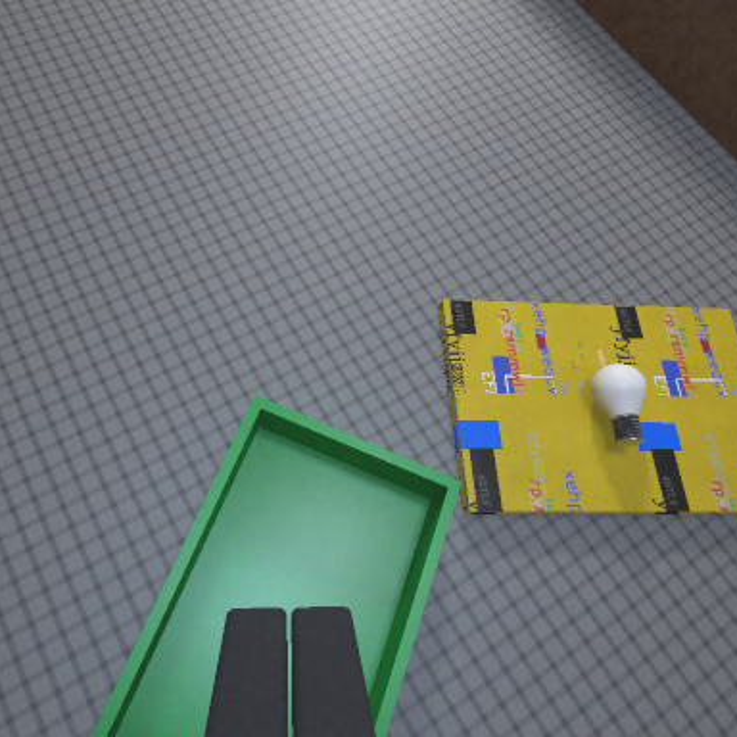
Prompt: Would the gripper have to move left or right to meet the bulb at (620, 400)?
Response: right

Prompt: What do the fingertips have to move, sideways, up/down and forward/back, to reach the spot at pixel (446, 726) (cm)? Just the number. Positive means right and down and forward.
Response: (9, 18, 21)

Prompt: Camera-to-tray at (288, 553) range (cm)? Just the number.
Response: 37

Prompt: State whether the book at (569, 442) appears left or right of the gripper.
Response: right

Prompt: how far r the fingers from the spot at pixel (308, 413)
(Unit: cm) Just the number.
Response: 30

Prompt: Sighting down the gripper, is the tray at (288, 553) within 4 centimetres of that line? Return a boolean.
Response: false

